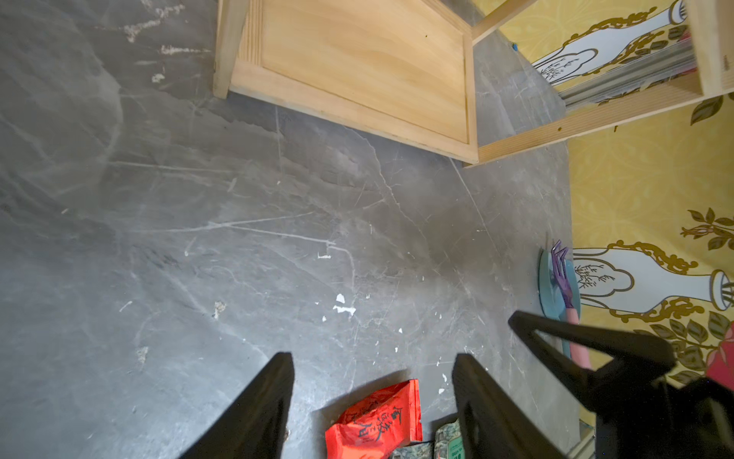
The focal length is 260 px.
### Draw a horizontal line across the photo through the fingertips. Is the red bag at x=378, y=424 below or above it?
below

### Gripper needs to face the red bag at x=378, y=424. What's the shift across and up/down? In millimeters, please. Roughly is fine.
right 8 mm / down 160 mm

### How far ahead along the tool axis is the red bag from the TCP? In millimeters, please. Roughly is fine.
approx. 62 mm

